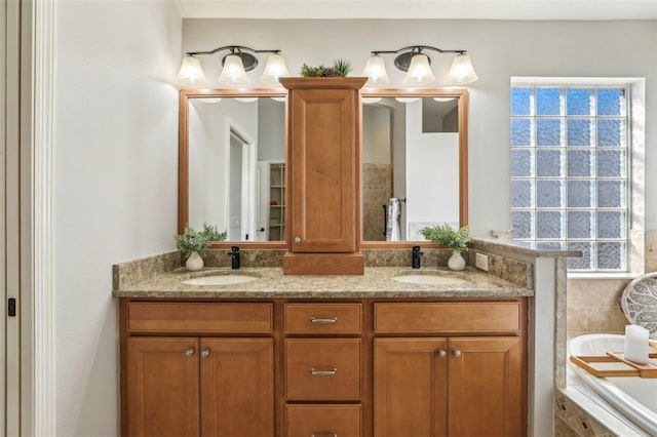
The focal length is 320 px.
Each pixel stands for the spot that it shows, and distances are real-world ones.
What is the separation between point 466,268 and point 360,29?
1.61m

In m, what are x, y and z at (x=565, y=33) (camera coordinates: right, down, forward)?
(1.47, -1.15, 2.01)

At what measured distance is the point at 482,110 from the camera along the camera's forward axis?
2.00 m

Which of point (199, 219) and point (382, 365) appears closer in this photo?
point (382, 365)

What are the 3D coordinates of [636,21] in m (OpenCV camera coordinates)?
(1.91, -1.23, 2.01)

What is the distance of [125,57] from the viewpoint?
144 centimetres

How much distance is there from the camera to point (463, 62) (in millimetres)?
1900

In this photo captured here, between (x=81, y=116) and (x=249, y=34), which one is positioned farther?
(x=249, y=34)

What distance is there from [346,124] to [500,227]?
1151 millimetres

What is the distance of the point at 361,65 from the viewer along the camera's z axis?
2.02m

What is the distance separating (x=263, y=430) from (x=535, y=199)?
2.02 meters

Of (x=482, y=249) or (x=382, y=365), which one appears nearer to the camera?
(x=382, y=365)

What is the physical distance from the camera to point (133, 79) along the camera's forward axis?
1.51 m

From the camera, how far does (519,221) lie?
6.81 feet

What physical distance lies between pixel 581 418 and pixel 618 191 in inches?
59.0

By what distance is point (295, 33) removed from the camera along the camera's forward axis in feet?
6.64

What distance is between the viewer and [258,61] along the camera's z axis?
6.64 ft

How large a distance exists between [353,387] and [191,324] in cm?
74

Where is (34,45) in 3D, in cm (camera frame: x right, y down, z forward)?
(-90, -53, 99)

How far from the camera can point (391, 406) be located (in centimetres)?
137

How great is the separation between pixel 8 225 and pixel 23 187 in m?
0.12

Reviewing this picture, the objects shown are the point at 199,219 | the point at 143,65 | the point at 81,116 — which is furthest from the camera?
the point at 199,219

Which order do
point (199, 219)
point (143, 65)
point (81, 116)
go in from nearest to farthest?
point (81, 116), point (143, 65), point (199, 219)
